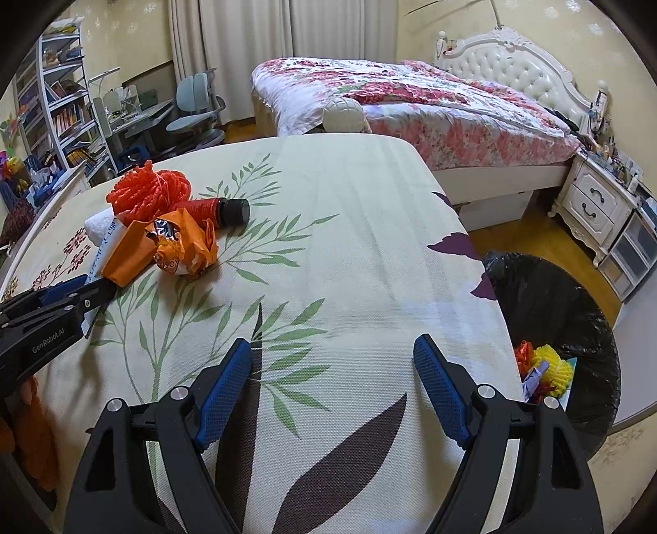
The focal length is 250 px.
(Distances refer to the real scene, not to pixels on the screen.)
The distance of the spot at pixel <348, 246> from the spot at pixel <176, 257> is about 10.9 cm.
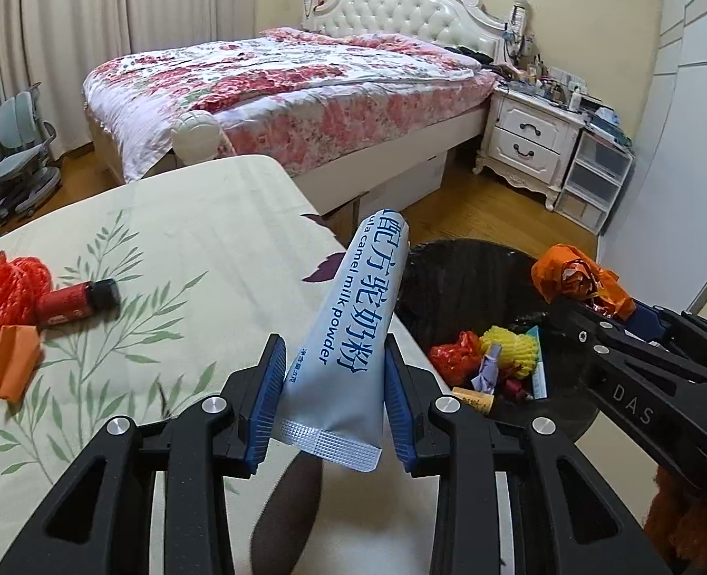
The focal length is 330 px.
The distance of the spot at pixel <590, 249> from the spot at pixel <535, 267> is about 166.6 cm.
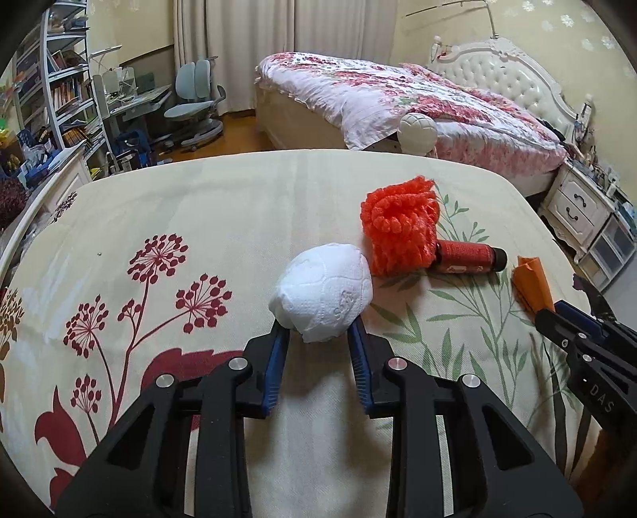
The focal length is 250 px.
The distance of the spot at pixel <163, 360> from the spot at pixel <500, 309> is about 22.7 cm.
